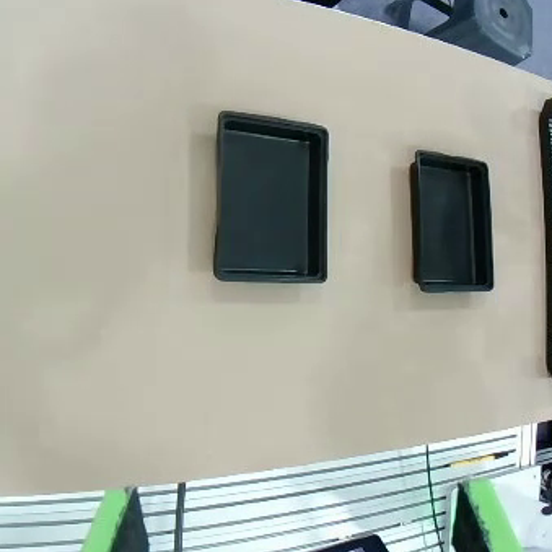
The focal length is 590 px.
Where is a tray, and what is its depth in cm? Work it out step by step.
Location: (272, 162)
Edge pixels: (219, 196), (327, 198)
Span in pixels = sqrt((327 - 219)**2 + (198 - 196)**2) = 108 px
True span ~ 12.8 cm
Distance = focal length * true span / span in pixels = 590 * 12.8 / 108 = 69.9 cm
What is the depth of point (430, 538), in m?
0.983
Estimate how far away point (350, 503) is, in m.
0.901
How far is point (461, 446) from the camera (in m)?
1.008
